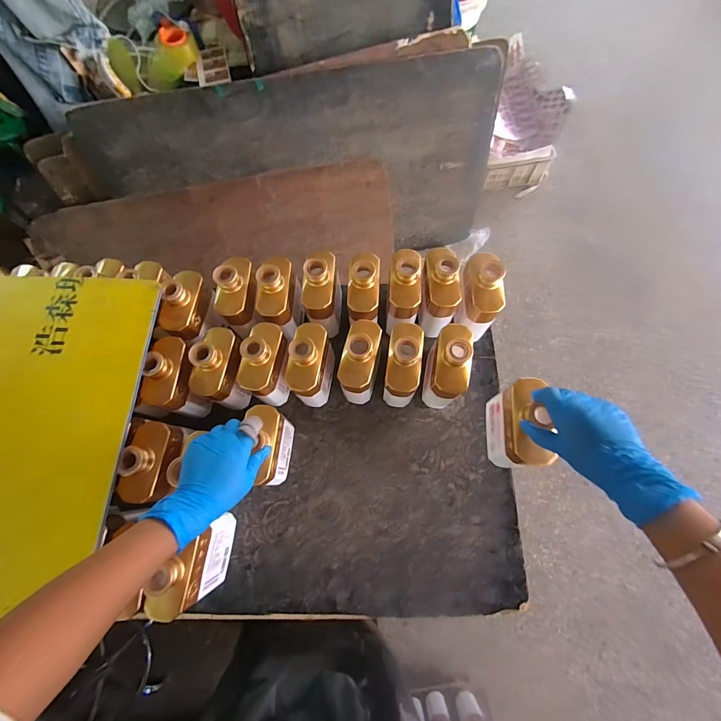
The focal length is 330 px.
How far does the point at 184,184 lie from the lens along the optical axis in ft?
3.53

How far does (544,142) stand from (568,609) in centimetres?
189.1

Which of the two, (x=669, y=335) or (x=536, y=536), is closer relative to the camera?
(x=536, y=536)

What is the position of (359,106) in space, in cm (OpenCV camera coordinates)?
(-0.3, -76.4, 100.6)

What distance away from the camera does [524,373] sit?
1315mm

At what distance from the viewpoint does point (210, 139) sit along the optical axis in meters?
1.01

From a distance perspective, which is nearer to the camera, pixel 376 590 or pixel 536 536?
pixel 376 590

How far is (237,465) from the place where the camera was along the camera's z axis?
0.41 metres

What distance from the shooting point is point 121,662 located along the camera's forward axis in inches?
40.51

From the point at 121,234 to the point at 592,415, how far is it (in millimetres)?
1409

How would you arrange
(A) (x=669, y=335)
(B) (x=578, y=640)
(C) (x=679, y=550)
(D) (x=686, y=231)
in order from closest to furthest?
(C) (x=679, y=550) < (B) (x=578, y=640) < (A) (x=669, y=335) < (D) (x=686, y=231)

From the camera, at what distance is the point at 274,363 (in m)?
0.53

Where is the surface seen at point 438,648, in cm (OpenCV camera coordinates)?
(25.1, 92.6, 107.4)

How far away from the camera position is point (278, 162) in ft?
3.50

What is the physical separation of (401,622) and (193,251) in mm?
1459

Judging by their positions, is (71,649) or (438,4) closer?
(71,649)

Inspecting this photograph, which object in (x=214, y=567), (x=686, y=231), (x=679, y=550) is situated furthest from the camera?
(x=686, y=231)

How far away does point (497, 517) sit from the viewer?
1.870 ft

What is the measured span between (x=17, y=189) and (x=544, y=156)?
2.64m

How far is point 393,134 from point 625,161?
1.51 m

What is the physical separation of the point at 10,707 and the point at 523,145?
207.8cm

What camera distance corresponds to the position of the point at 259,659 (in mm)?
542

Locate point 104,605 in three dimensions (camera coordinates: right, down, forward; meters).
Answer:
(-0.226, 0.216, 0.295)
